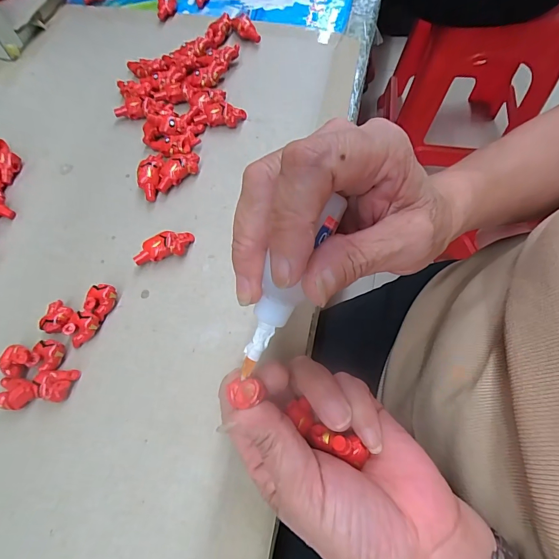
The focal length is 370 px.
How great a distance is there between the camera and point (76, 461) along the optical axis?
213mm

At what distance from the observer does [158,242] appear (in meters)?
0.26

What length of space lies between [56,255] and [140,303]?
7.7cm

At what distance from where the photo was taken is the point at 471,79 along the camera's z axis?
1219mm

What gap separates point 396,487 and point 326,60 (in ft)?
1.18

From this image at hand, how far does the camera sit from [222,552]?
19.9 centimetres

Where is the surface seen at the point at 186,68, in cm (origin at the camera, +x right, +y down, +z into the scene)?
(-8.1, -18.3, 32.1)

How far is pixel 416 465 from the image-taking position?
7.04 inches

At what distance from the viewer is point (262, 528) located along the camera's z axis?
206 mm

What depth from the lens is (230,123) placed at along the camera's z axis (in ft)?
1.01

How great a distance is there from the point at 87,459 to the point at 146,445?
3.4 centimetres

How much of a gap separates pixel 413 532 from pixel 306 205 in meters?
0.15

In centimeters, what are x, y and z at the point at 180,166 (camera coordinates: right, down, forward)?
(-7.5, -8.6, 27.9)

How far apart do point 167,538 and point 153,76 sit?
342 mm

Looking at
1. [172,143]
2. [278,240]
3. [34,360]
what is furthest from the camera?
[172,143]

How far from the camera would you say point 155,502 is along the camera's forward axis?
204 millimetres

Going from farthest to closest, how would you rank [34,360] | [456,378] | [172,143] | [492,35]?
[492,35] → [172,143] → [456,378] → [34,360]

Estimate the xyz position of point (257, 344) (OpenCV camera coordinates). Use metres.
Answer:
(-0.010, 0.029, 0.167)

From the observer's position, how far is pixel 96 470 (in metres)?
0.21

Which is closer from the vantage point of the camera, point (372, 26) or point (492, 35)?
point (372, 26)

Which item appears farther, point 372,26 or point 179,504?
point 372,26

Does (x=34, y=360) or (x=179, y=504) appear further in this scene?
(x=34, y=360)

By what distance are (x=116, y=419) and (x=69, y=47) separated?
1.182ft
